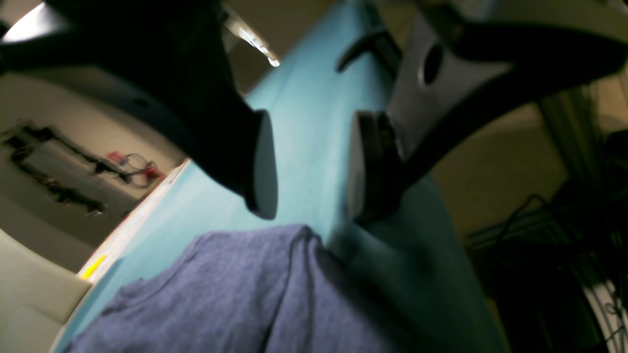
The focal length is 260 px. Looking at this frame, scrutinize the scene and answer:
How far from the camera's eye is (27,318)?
1.534 ft

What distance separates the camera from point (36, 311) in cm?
48.5

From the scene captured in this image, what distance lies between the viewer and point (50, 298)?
1.695ft

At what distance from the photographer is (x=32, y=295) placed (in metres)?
0.492

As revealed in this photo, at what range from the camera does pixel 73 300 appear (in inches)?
21.37

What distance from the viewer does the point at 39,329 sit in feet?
1.552
